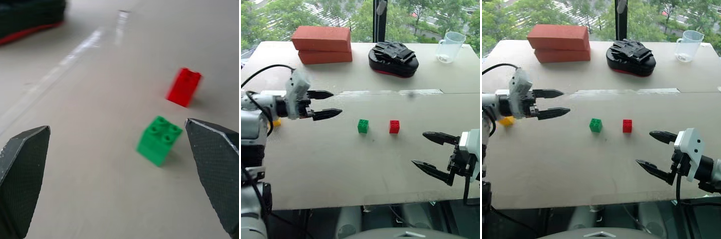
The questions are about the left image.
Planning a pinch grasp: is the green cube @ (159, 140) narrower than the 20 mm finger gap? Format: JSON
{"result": false}
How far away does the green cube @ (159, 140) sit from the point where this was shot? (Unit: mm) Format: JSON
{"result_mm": 191}
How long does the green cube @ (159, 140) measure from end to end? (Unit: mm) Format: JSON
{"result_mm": 47}
